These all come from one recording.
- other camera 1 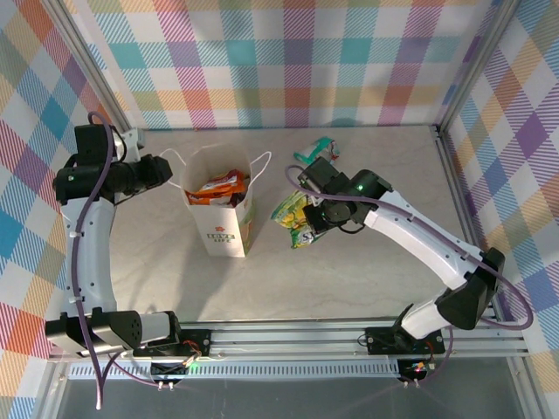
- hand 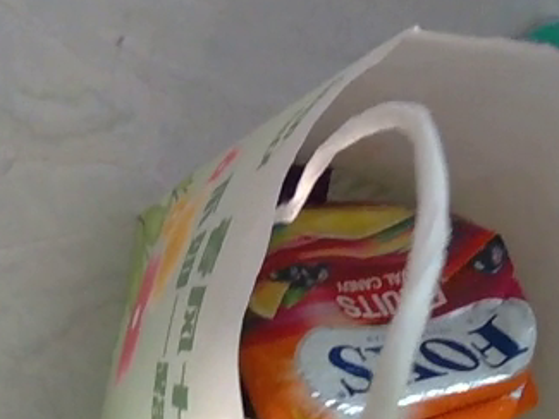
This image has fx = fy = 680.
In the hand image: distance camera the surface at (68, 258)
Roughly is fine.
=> 39cm
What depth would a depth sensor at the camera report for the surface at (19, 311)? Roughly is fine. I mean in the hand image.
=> 37cm
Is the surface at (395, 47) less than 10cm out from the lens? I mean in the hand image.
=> No
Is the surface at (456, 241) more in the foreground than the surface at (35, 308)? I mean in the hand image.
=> Yes
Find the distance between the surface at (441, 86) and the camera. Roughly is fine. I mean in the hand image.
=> 23cm
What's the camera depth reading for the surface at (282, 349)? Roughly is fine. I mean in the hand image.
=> 21cm
